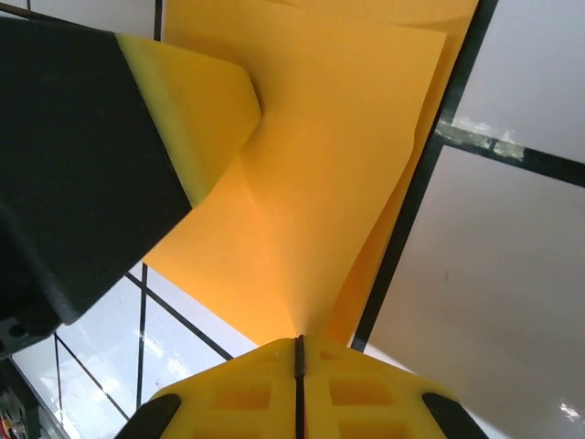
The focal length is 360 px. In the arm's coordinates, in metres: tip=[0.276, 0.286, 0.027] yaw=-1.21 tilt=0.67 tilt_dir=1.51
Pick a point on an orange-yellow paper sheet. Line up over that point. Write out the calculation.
Orange-yellow paper sheet: at (279, 251)
Spot straight below the gripper: (331, 331)
Gap right in the image ≈ -0.018 m
Gap up in the image ≈ 0.022 m
Image right, in the arm's axes = (cos(yaw), sin(yaw)) = (cos(-1.21), sin(-1.21)) = (0.353, -0.936)
Image up, in the arm's axes = (-sin(yaw), cos(yaw)) = (0.936, 0.353)
Move = gap right × image right + gap up × image up = -0.018 × (0.353, -0.936) + 0.022 × (0.936, 0.353) = (0.014, 0.025) m
Goal = tip + move = (0.276, 0.286) + (0.014, 0.025) = (0.290, 0.311) m
Length of the move = √(0.014² + 0.025²) = 0.029 m
Lined up before the move (within 0.02 m)? 0.029 ≥ 0.02, so no
